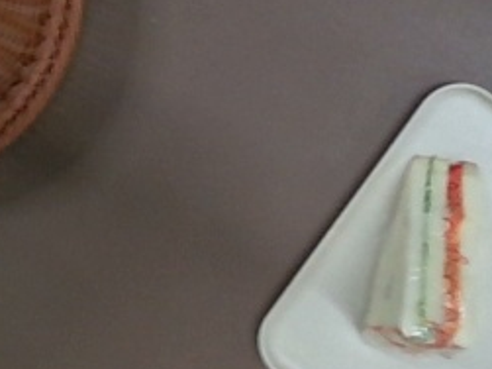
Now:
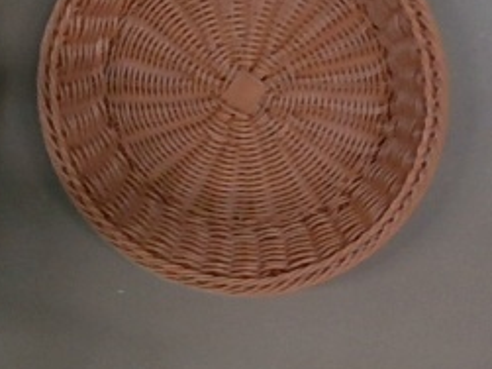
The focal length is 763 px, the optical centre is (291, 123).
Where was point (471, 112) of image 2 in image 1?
[117, 91]
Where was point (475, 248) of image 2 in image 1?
[75, 228]
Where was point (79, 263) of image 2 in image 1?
out of view
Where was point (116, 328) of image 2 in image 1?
out of view
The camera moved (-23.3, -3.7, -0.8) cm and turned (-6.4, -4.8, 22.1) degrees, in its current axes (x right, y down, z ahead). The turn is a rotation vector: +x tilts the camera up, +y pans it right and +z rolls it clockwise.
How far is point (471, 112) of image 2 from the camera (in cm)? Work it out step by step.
In image 1: (117, 91)
Lens distortion: small
Corrected for the turn = (117, 91) rotated by (6.4, 4.8, -22.1) degrees = (165, 64)
Disparity in x = 165 - 471 = -306 px
Pixels from centre = 165 - 291 = -126 px
Depth = (focal length * move right - pixels from centre * move ahead) / disparity = (763 * (-23.3) - (-126) * (-0.8)) / (-306) = (-17777.9 - 100.8) / (-306) = -17878.7 / (-306) = 58.4 cm
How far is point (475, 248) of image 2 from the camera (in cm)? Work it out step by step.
In image 1: (75, 228)
Lens distortion: small
Corrected for the turn = (75, 228) rotated by (6.4, 4.8, -22.1) degrees = (181, 202)
Disparity in x = 181 - 475 = -294 px
Pixels from centre = 181 - 291 = -110 px
Depth = (focal length * move right - pixels from centre * move ahead) / disparity = (763 * (-23.3) - (-110) * (-0.8)) / (-294) = (-17777.9 - 88) / (-294) = -17865.9 / (-294) = 60.8 cm
